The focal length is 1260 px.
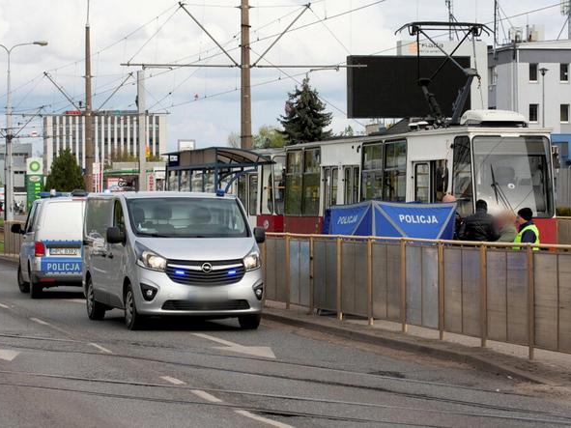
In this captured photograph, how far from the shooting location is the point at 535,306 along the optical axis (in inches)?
507

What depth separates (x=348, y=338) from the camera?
16302 mm

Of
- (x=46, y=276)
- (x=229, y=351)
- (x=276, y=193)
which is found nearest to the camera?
(x=229, y=351)

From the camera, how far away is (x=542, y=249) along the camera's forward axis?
13.0 metres

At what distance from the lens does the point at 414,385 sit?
11.7 m

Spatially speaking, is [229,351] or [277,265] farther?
[277,265]

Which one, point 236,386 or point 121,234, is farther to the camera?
point 121,234

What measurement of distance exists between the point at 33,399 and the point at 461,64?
170 feet

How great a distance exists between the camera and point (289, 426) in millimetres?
9149

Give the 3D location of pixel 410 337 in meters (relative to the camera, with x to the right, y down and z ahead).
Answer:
(1.52, 1.51, 15.41)

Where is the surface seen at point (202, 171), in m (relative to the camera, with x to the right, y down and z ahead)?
(-2.11, -1.08, 31.89)

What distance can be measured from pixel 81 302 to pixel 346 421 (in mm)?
15309

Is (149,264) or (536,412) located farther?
(149,264)

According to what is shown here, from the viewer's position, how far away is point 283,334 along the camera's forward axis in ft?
55.4

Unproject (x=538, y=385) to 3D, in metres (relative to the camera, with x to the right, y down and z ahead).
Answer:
(2.33, 1.58, 11.60)

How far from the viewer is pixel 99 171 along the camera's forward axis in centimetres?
4952

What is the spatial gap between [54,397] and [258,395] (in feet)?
5.70

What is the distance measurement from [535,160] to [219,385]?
14701 mm

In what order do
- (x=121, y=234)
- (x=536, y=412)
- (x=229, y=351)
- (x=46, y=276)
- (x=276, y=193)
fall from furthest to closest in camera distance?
1. (x=276, y=193)
2. (x=46, y=276)
3. (x=121, y=234)
4. (x=229, y=351)
5. (x=536, y=412)

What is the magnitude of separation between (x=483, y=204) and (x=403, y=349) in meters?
4.79

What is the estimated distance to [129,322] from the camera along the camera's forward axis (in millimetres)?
17347

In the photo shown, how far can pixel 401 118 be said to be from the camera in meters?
64.6

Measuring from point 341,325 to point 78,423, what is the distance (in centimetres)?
828
